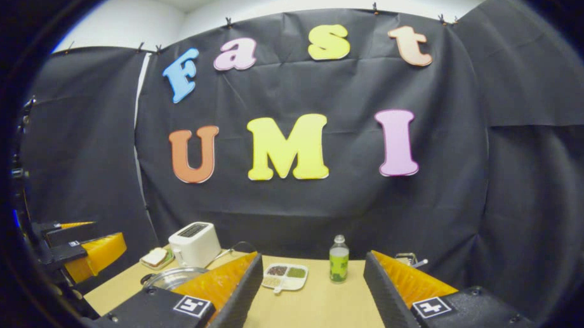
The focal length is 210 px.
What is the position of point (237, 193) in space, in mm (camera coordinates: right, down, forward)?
(-263, 153, 936)

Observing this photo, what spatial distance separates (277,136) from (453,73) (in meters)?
0.94

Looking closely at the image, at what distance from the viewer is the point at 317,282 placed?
1.932ft

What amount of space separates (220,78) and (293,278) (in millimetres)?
1100

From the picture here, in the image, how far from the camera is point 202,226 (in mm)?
803

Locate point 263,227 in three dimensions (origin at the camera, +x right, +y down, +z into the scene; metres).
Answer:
(-0.141, 0.336, 0.913)

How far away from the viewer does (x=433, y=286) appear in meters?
0.07

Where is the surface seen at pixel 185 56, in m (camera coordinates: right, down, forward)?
(-0.688, -0.776, 0.987)

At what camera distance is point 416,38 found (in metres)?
0.70

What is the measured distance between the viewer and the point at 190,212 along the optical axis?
0.97 m

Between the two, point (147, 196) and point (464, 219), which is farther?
point (147, 196)

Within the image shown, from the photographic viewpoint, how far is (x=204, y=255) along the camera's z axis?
711 mm

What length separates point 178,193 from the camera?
3.216 feet

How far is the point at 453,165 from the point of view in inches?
27.03

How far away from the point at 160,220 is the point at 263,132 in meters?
0.87

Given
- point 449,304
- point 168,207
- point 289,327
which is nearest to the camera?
point 449,304

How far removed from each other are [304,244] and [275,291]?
36.1cm

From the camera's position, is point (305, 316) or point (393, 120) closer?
point (305, 316)

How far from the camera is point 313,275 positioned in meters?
0.63

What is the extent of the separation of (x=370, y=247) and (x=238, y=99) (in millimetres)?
1016

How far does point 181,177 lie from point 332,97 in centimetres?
87.1

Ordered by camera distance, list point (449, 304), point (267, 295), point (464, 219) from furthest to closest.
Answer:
point (464, 219)
point (267, 295)
point (449, 304)

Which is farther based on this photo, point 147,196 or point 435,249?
point 147,196
